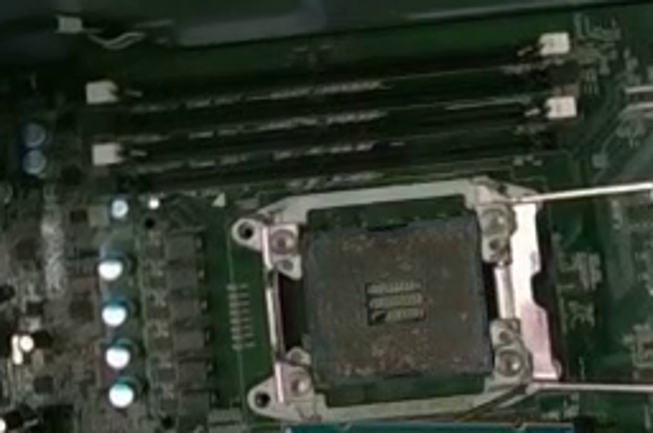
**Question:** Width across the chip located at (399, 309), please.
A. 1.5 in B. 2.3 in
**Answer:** B. 2.3 in

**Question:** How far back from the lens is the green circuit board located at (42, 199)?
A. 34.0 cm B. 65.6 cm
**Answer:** A. 34.0 cm

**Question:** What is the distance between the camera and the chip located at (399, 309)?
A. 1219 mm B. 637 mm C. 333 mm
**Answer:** C. 333 mm

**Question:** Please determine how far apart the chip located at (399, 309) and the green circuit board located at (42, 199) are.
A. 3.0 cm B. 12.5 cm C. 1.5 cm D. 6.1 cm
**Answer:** B. 12.5 cm

